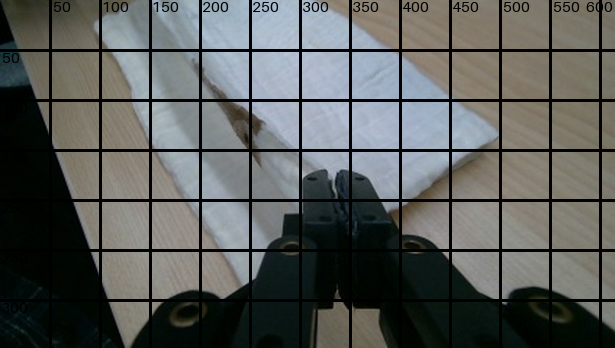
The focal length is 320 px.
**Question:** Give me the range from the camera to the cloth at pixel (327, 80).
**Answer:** 20.0 centimetres.

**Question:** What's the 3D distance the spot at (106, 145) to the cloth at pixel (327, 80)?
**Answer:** 14.1 centimetres.

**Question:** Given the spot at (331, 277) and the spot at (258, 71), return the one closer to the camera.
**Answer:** The spot at (331, 277).

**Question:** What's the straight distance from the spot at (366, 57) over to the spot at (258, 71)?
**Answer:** 7.1 centimetres.

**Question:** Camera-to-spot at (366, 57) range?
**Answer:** 20.5 centimetres.

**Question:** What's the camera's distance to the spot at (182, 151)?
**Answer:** 18.2 centimetres.

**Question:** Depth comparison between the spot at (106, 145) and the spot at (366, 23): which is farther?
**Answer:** The spot at (366, 23).

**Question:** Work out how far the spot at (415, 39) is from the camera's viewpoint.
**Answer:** 21.4 centimetres.

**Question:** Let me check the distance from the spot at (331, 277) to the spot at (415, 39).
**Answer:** 19.3 centimetres.

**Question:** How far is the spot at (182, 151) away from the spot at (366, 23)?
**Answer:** 15.7 centimetres.

